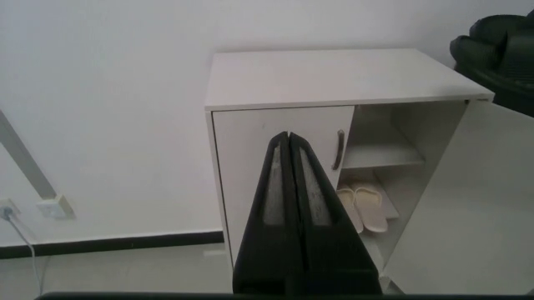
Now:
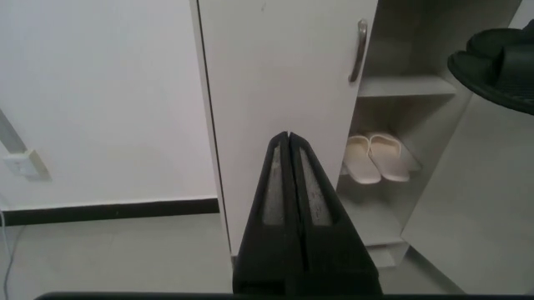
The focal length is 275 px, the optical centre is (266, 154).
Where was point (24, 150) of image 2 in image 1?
[54, 196]
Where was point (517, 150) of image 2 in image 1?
[467, 220]
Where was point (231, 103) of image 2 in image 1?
[239, 189]
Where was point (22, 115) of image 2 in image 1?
[54, 169]
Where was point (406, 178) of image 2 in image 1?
[385, 229]
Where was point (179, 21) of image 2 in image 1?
[192, 96]
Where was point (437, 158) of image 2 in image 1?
[410, 212]
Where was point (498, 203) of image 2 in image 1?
[456, 257]
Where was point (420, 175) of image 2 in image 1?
[398, 222]
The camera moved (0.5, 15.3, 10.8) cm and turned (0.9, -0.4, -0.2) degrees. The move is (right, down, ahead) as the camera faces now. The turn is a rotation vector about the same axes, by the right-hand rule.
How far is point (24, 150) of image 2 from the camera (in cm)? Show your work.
Same point in image 1: (54, 196)
Lens distortion: small
Without the rotation = (54, 196) rotated by (-0.9, 0.4, 0.2) degrees = (56, 199)
Shift in y = 199 - 150 = 49 px
Pixels from centre = 199 - 154 = 45 px
Depth = (focal length × move down - pixels from centre × move ahead) / shift = (275 × 15.3 - 45 × 10.8) / 49 = (4207.5 - 486) / 49 = 3721.5 / 49 = 75.9 cm
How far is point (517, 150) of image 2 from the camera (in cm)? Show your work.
Same point in image 1: (467, 220)
Lens distortion: small
Without the rotation = (467, 220) rotated by (-0.9, 0.4, 0.2) degrees = (471, 226)
Shift in y = 226 - 150 = 76 px
Pixels from centre = 226 - 154 = 72 px
Depth = (focal length × move down - pixels from centre × move ahead) / shift = (275 × 15.3 - 72 × 10.8) / 76 = (4207.5 - 777.6) / 76 = 3429.9 / 76 = 45.1 cm
